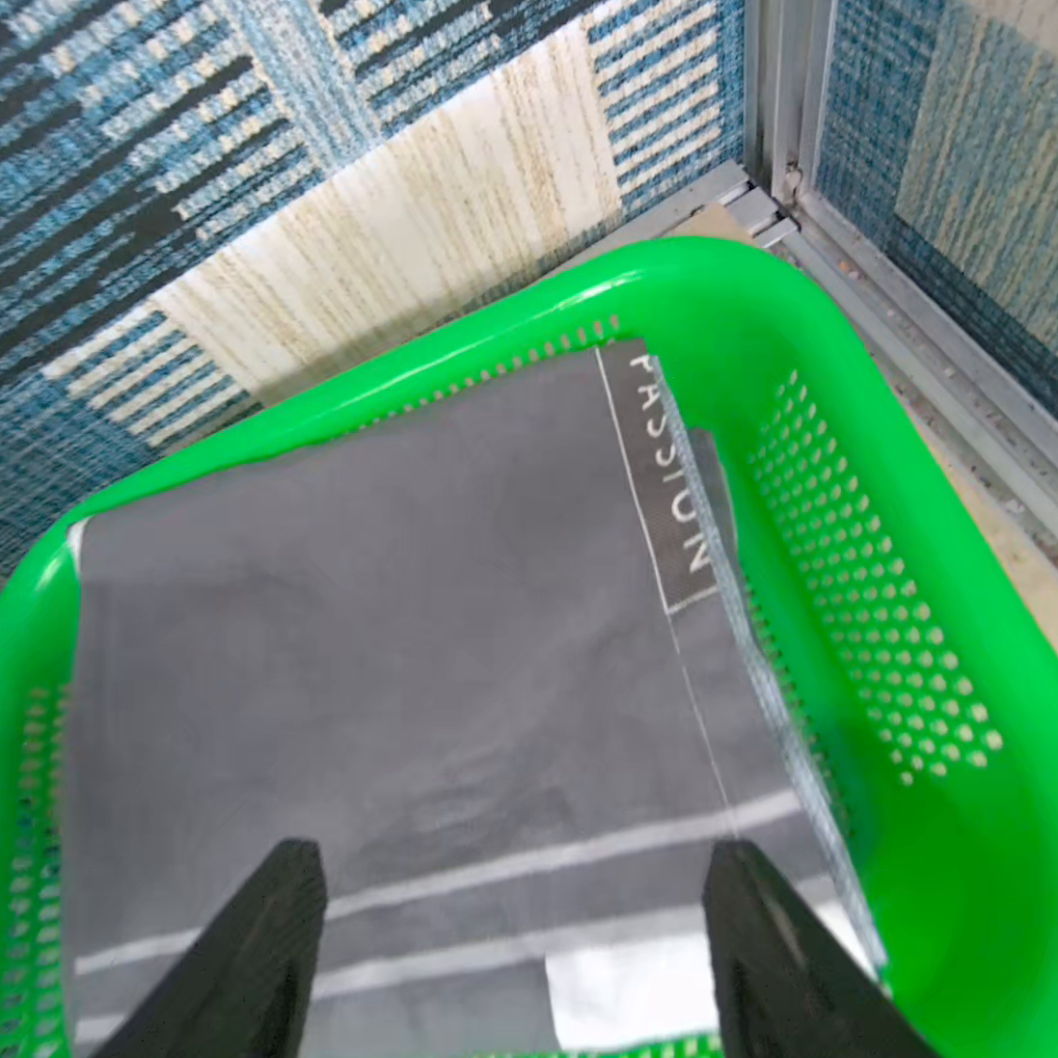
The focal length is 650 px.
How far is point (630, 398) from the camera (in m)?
0.252
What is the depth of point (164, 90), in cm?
26.9
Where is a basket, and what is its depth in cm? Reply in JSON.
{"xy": [990, 817], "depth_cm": 18.9}
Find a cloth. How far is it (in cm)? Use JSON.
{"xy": [405, 656], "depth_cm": 24.8}
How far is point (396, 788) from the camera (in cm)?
23.3
